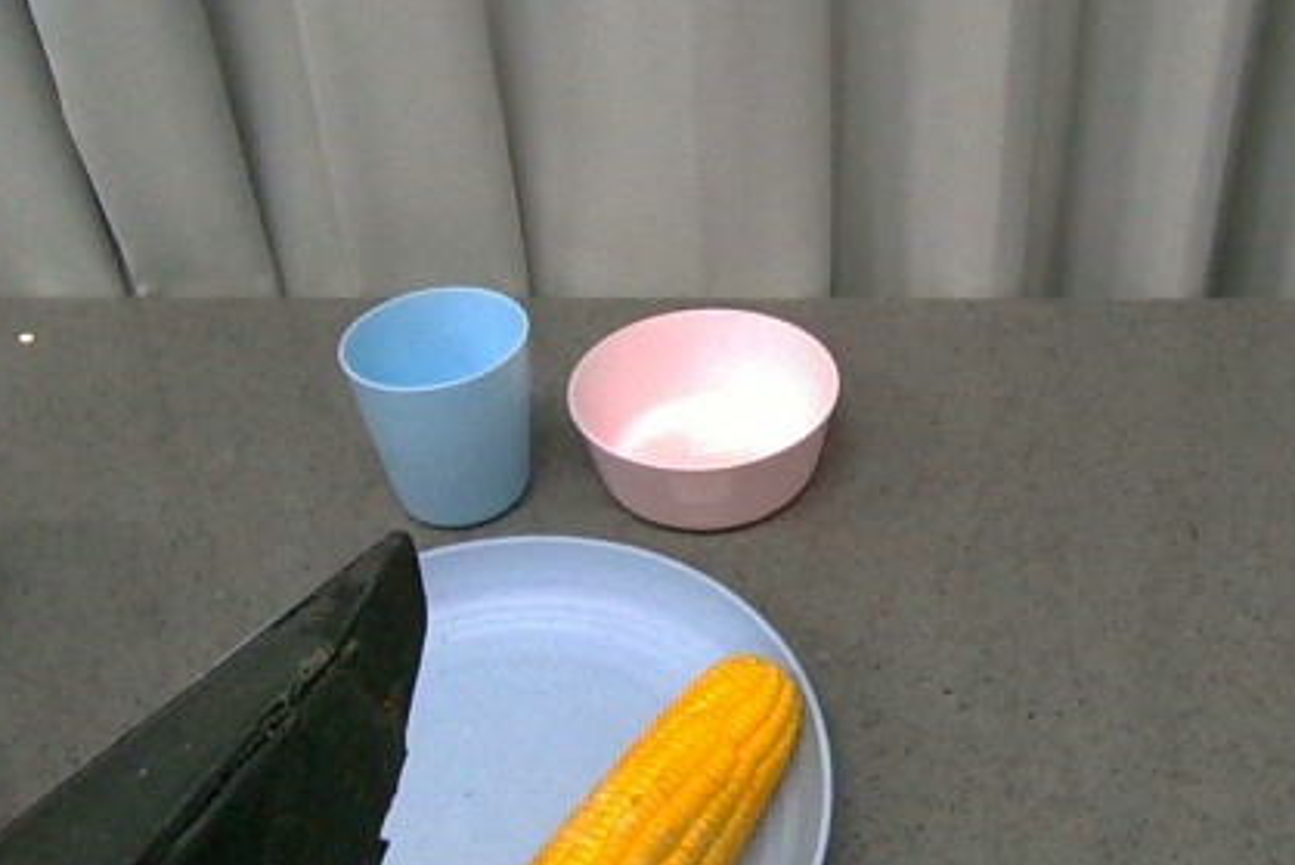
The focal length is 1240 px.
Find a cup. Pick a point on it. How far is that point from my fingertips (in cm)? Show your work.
Where the fingertips would meet: pixel (903, 564), depth ≈ 10.0 cm
Cup: pixel (438, 358), depth ≈ 56.0 cm
Forward = object depth − fingertip depth = 56.0 − 10.0 = 46.0 cm
Right of the fingertips ≈ -17.5 cm
Down from the fingertips ≈ 1.0 cm
Straight-line distance = √(forward² + right² + down²) = √(46.0² + (-17.5)² + 1.0²) = 49.2 cm
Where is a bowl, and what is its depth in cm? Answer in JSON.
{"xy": [698, 404], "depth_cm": 60.9}
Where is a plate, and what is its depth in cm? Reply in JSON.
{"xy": [562, 637], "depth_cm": 47.4}
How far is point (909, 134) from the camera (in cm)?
67.3
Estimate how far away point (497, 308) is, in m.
0.553
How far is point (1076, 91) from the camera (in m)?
0.681
